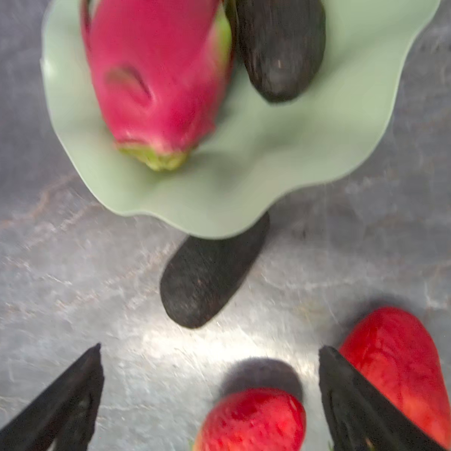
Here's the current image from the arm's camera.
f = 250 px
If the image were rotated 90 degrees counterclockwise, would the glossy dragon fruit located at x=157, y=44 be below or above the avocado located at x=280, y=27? Below
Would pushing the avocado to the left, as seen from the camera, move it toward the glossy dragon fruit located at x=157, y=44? Yes
